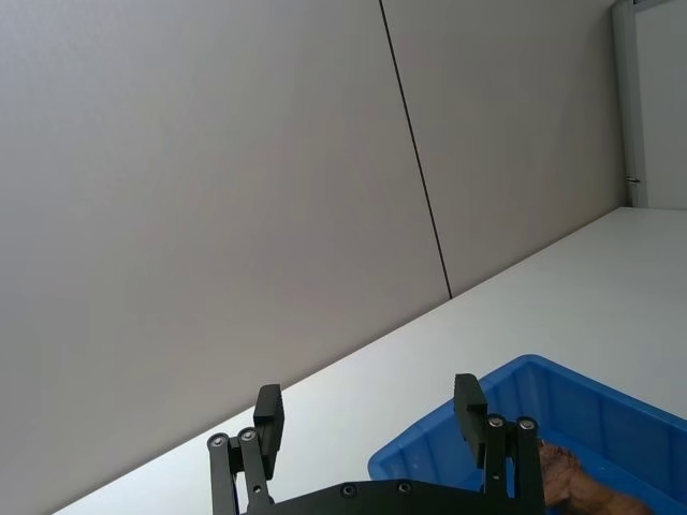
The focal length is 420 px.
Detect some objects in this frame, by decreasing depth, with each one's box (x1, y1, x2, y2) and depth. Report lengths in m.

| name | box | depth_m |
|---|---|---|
| blue plastic bin | [368, 355, 687, 515] | 0.285 |
| brown object | [540, 442, 653, 515] | 0.268 |

